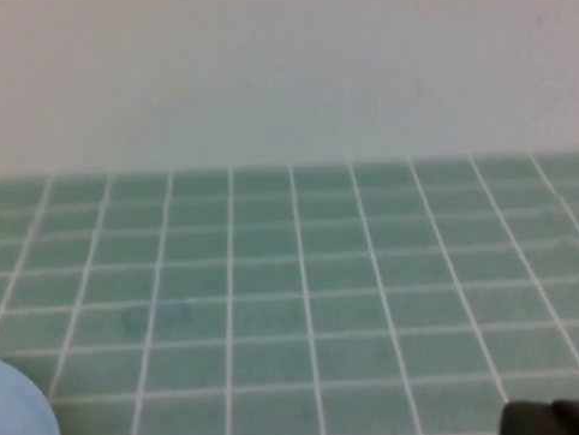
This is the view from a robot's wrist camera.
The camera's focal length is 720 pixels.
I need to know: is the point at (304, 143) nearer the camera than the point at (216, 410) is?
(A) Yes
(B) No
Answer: B
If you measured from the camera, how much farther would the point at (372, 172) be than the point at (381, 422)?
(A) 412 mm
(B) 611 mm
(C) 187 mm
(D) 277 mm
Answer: C
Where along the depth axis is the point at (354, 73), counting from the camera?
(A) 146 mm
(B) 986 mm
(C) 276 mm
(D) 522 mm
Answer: D
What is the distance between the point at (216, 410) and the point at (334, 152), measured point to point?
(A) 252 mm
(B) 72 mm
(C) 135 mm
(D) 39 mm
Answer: A
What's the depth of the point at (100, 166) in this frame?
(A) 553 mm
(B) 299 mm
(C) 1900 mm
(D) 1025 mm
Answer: A
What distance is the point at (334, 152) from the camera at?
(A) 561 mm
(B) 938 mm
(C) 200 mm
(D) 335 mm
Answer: A
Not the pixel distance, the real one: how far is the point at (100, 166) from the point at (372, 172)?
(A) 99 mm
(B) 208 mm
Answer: B
